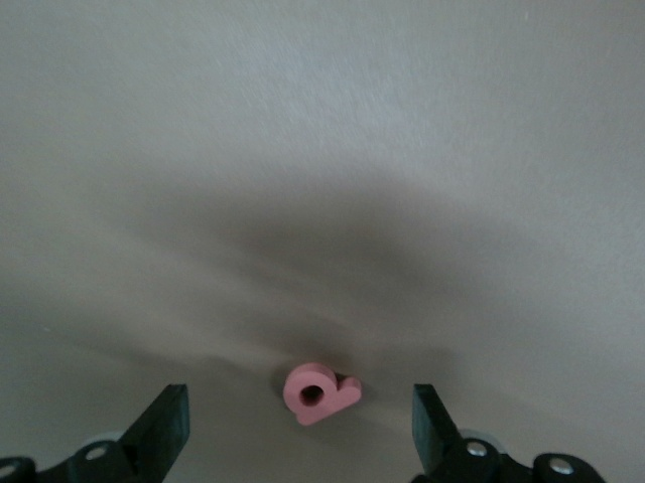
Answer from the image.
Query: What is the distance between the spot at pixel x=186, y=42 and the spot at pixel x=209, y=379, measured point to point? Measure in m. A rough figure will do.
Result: ~0.15 m
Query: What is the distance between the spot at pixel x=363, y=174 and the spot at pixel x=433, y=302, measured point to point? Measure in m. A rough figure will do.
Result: ~0.06 m
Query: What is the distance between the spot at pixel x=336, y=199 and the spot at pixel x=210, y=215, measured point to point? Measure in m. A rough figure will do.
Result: ~0.05 m
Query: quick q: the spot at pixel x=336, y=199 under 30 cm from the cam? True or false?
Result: True
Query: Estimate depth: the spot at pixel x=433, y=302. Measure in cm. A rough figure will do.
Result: The depth is 17 cm.
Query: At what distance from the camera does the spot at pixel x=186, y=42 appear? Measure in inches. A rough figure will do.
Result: The spot at pixel x=186, y=42 sits about 6 in away.
